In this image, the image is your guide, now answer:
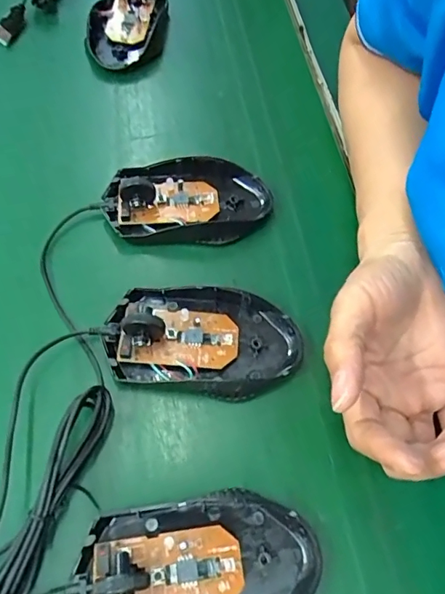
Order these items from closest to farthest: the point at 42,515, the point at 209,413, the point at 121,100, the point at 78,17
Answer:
the point at 42,515 → the point at 209,413 → the point at 121,100 → the point at 78,17

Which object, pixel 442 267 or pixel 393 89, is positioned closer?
pixel 442 267

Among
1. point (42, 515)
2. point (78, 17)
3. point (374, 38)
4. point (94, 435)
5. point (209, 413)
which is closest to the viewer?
point (42, 515)

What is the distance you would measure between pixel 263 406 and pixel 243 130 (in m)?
0.232

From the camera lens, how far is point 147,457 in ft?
0.890

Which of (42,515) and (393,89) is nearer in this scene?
(42,515)

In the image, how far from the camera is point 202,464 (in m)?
0.271

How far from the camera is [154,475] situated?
10.50 inches

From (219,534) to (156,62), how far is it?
1.232 feet

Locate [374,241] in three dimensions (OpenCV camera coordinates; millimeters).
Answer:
(93, -34, 290)

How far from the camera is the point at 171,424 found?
0.918 feet

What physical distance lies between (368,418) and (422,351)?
0.061m

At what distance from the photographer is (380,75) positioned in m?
0.340

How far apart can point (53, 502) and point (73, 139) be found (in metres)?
0.599

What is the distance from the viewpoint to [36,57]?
52.4 centimetres

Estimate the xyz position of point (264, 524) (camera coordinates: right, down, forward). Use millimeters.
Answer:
(22, 116, 248)

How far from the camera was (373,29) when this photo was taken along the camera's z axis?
0.313 m

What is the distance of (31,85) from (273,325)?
1.526 feet

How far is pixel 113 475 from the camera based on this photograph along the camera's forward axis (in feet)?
0.866

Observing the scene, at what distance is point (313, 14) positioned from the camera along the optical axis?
0.655 m

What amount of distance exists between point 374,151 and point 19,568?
0.315 metres

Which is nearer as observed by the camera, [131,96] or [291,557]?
[291,557]

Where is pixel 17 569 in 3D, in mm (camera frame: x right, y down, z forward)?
(-93, 124, 223)
